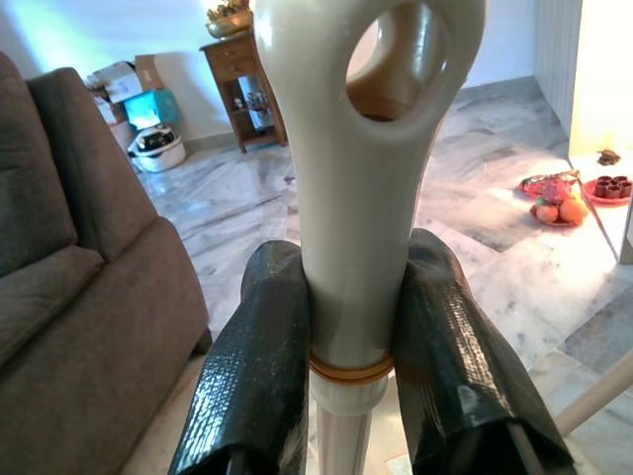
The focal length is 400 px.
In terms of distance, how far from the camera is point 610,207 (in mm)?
1218

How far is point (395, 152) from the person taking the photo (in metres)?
0.062

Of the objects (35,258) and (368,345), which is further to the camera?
(35,258)

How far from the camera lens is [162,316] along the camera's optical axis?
946 mm

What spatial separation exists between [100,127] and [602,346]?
3.873 feet

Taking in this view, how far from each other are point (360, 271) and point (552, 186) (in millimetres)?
1376

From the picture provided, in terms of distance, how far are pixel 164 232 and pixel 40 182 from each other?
0.890 feet

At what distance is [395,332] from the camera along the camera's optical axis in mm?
86

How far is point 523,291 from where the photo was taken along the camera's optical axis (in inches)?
42.14

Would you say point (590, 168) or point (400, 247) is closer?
point (400, 247)

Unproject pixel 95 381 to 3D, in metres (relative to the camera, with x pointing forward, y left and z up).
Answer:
(0.793, 0.443, -0.286)

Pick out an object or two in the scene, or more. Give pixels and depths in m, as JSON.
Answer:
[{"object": "pale broom handle", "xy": [360, 227], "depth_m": 0.068}]

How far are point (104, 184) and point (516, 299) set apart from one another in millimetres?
1027

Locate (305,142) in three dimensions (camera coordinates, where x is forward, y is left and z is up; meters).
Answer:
(0.063, 0.002, 0.014)

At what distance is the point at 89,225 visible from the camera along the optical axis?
2.728ft

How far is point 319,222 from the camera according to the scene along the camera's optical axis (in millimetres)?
70

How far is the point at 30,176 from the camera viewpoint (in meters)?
0.764

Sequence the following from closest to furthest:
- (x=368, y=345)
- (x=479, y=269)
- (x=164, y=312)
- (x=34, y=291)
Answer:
(x=368, y=345) < (x=34, y=291) < (x=164, y=312) < (x=479, y=269)
